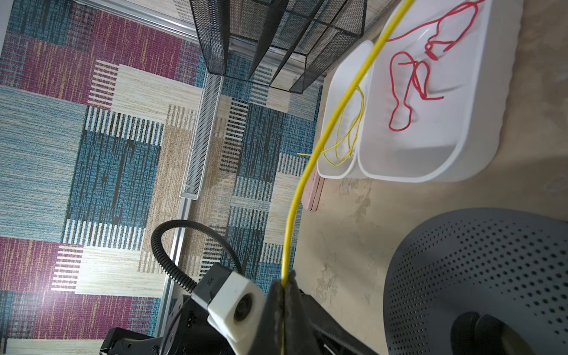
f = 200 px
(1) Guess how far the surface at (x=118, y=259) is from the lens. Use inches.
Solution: 25.6 inches
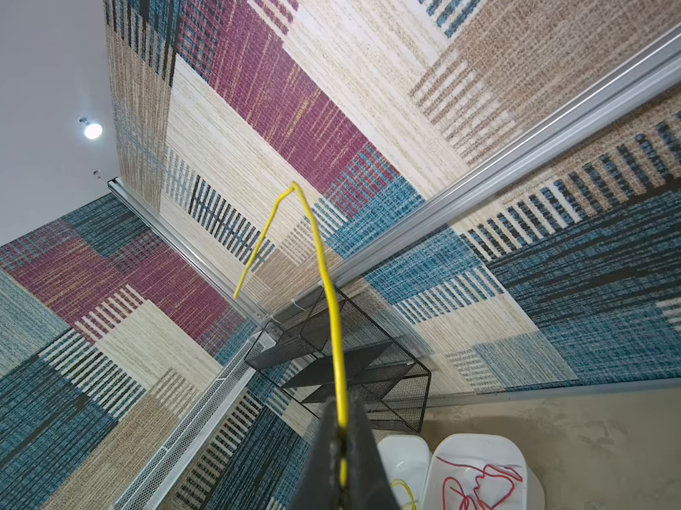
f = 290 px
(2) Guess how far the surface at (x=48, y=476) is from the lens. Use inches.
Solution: 21.9 inches
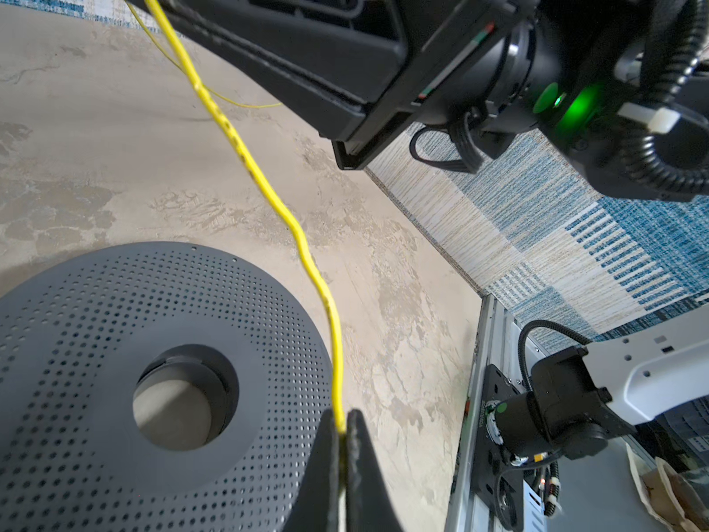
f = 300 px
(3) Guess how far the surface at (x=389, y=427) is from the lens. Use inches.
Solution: 12.6 inches
